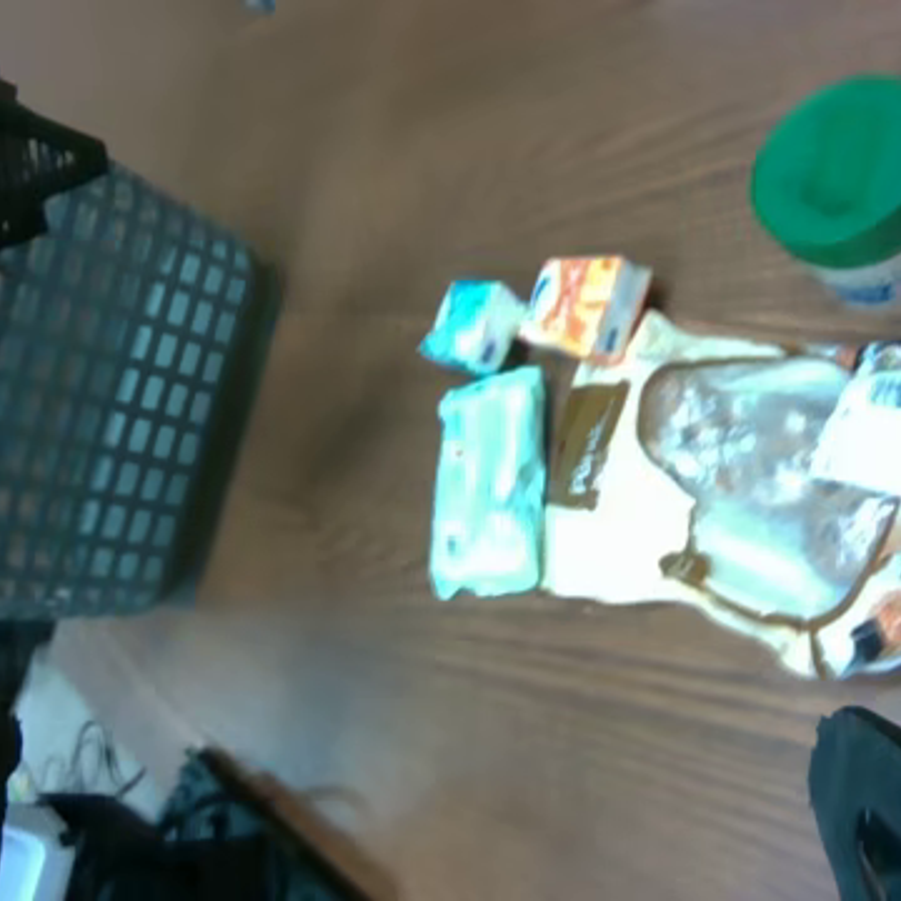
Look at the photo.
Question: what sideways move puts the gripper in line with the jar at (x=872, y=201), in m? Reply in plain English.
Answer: Laterally, the jar at (x=872, y=201) lies away from the gripper tips by 0.152 m to the right.

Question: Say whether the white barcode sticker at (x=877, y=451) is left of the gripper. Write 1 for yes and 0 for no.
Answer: 0

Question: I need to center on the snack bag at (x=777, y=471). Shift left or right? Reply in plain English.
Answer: The snack bag at (x=777, y=471) is positioned to the gripper's right.

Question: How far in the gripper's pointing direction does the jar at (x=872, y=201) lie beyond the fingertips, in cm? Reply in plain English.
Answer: Looking down the gripper's axis, the fingertips are behind the jar at (x=872, y=201) by 21.8 cm.

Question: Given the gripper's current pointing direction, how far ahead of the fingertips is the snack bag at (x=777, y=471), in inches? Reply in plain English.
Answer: Counting only the direction the gripper points, the snack bag at (x=777, y=471) is ahead of the jaw tips by 9.1 in.

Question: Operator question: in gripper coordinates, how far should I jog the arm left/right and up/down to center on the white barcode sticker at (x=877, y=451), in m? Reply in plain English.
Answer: In the gripper frame, pointing the fingers straight at the white barcode sticker at (x=877, y=451) calls for a shift of 0.168 m to the right and 0.057 m down.

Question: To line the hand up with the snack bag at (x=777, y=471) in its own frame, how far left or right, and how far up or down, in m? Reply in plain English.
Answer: In the gripper's frame, pointing the fingers straight at the snack bag at (x=777, y=471) calls for a shift of 0.144 m to the right and 0.078 m down.

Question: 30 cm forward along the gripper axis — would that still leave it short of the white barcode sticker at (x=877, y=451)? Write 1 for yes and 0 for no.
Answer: 0

